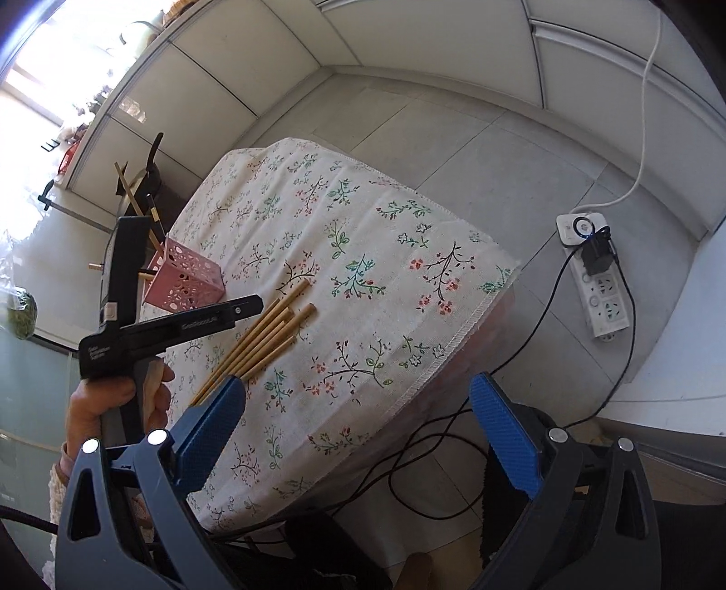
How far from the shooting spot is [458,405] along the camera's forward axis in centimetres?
41.4

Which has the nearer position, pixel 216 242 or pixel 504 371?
pixel 504 371

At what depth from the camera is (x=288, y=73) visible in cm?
97.1

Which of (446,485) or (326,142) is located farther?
(326,142)

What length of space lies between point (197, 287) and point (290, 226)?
0.150 meters

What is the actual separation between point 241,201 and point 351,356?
1.158 feet

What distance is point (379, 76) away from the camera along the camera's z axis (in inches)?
32.69

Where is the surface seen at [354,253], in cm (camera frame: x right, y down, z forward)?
(-0.4, -4.4, 26.4)

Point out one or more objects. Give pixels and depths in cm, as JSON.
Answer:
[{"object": "white power strip", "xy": [595, 280], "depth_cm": 32.3}, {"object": "holder", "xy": [186, 281], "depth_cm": 31.0}]

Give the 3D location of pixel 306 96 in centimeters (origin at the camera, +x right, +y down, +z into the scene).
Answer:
(-26.4, -102.0, 111.2)

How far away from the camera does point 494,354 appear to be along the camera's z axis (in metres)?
0.411

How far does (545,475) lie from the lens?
0.171 ft

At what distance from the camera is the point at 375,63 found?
725 mm

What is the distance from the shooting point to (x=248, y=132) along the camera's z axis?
1.106 metres

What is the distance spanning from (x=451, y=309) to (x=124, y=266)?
239mm

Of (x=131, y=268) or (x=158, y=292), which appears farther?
(x=158, y=292)

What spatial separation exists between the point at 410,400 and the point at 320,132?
99.7 cm

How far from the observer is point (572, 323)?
0.352m
